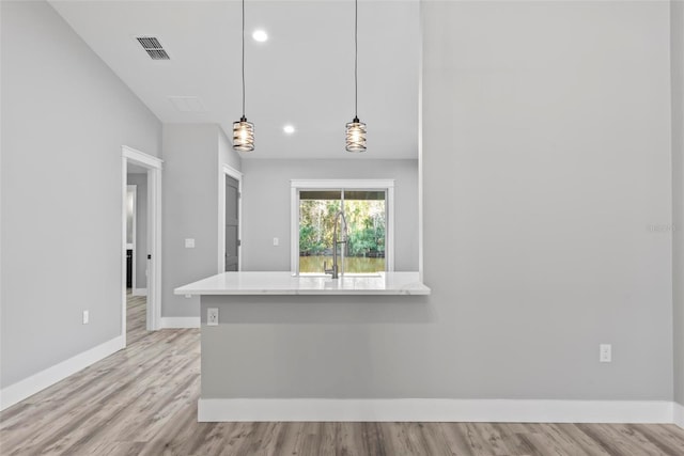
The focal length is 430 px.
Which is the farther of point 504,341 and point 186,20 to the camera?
point 186,20

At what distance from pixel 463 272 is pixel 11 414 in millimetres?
2985

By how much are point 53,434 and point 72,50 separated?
294 centimetres

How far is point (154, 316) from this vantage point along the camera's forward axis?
5.05 meters

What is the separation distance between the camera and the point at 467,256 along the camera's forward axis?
2674mm

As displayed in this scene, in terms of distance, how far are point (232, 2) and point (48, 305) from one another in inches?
108

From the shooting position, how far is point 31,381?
10.2 feet

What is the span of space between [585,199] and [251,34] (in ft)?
9.45

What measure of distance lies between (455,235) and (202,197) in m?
3.44

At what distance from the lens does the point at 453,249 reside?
8.77 feet

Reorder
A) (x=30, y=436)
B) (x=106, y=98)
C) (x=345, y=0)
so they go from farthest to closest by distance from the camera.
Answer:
1. (x=106, y=98)
2. (x=345, y=0)
3. (x=30, y=436)

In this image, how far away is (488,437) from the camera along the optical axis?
2.41 metres

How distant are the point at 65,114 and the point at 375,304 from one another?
2949mm

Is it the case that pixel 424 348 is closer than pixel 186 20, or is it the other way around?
pixel 424 348

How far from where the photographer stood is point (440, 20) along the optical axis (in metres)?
2.70

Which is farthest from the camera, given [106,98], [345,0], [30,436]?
[106,98]

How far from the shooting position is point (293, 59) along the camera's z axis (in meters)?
4.05

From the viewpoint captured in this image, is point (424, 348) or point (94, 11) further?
point (94, 11)

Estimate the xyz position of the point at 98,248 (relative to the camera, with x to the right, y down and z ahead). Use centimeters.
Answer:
(-226, 19, 402)

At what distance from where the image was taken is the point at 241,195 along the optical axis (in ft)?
21.2

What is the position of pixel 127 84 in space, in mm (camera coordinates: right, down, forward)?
(-2192, -1465, 4434)

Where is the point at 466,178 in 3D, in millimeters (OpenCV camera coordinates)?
(767, -303, 2670)

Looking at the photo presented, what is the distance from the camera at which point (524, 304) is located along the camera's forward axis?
2656 millimetres
